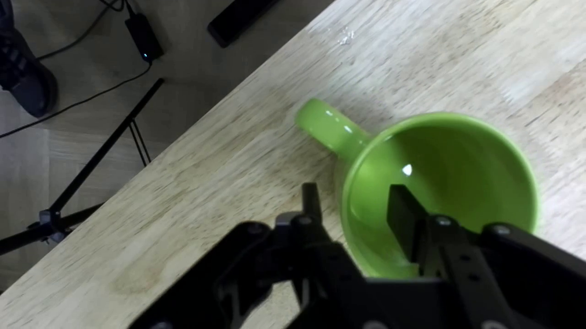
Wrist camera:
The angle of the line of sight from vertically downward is 8°.
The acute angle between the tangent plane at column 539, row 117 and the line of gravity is 90°.
